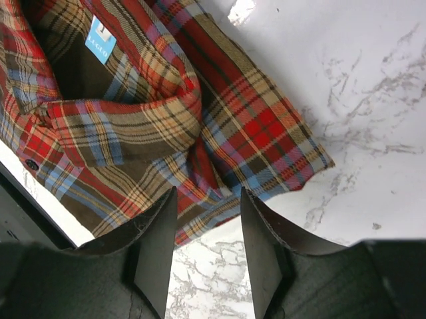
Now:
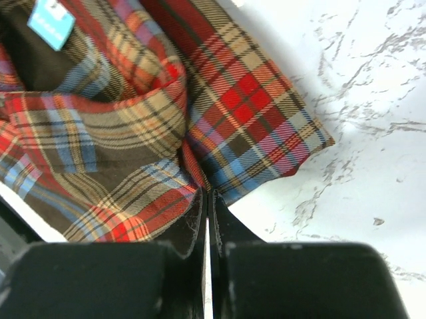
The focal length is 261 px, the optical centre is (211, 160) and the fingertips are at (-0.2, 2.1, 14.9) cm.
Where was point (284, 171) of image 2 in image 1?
[293, 187]
